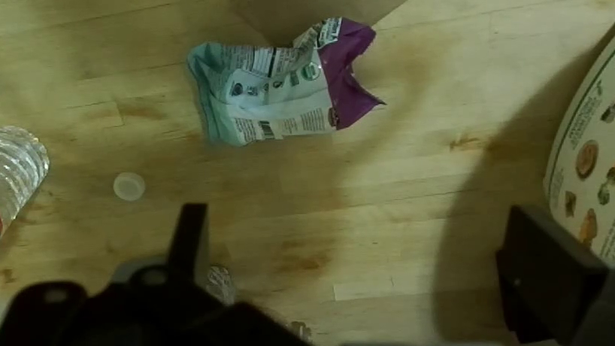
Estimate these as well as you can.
Q1. How far away from the viewer does point (28, 40) sit?
A1. about 409mm

Q2. Compare the depth of point (398, 141) and point (490, 270); which is closer to the camera?
A2. point (398, 141)

Q3. what depth is point (468, 98) at
A3. about 447mm

